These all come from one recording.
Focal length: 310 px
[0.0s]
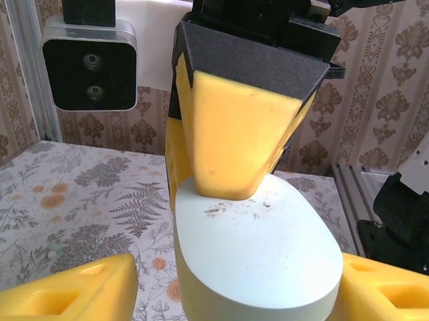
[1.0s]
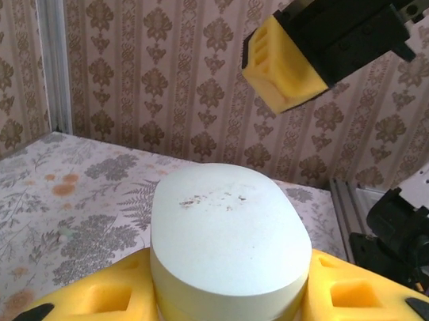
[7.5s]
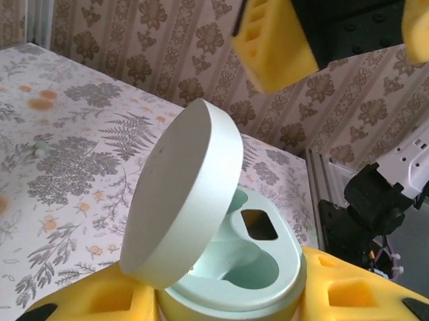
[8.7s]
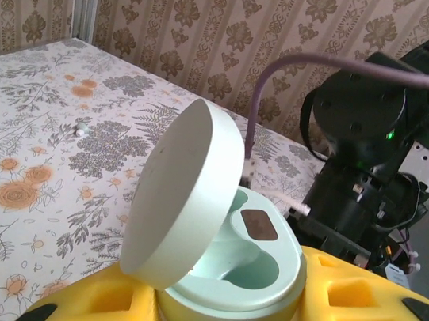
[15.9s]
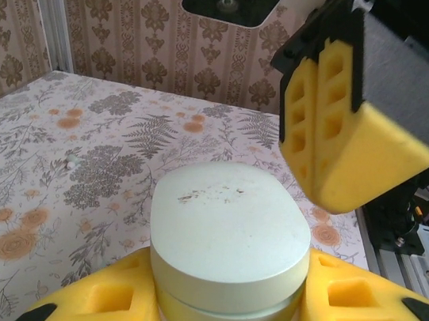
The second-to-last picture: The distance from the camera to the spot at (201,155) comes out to 6cm.
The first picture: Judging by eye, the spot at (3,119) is 69cm from the camera.
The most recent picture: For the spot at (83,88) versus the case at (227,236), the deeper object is the spot at (83,88).
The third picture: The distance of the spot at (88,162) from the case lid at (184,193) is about 45cm.
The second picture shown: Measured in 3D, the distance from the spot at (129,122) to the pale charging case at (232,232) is 79cm.
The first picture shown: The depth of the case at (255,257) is 7cm.
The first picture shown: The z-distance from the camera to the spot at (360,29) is 59cm.
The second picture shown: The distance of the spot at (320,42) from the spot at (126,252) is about 41cm.
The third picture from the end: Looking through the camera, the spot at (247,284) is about 8cm away.
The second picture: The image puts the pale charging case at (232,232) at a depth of 7cm.
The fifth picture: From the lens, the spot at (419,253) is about 42cm away.
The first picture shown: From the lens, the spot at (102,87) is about 15cm away.
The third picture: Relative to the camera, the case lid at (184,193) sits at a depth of 6cm.
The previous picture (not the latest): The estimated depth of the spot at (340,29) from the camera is 67cm.
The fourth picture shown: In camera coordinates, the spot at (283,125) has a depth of 81cm.
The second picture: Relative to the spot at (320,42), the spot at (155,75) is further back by 55cm.
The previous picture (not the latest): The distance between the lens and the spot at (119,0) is 77cm.
